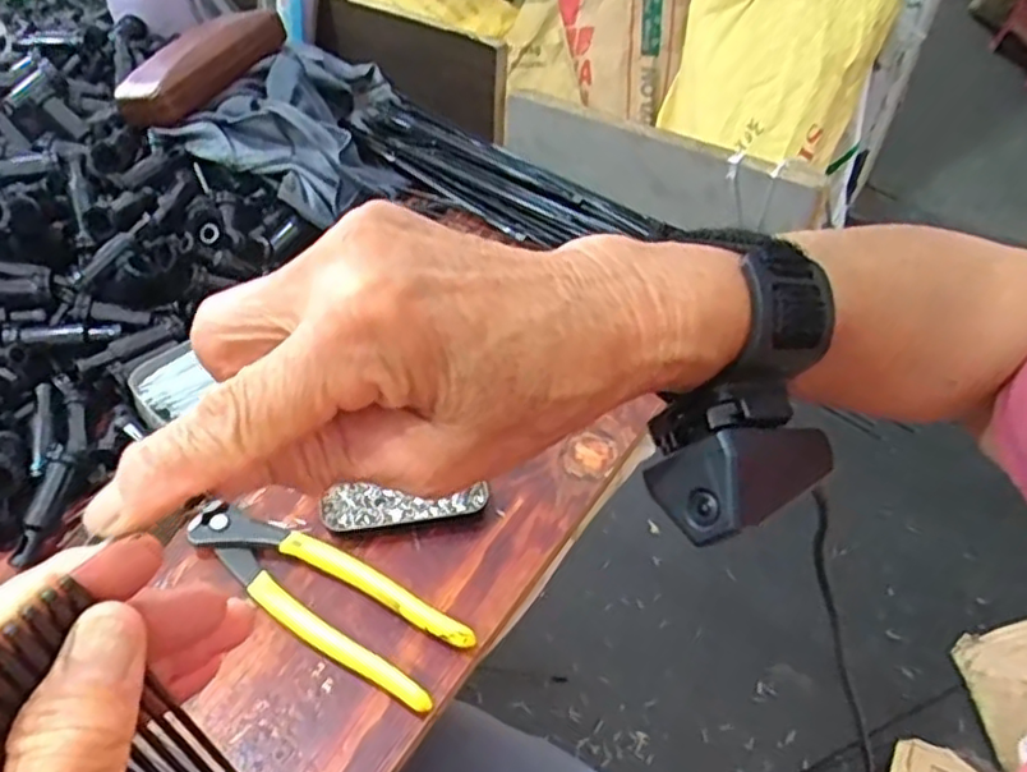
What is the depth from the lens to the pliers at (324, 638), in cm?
41.8
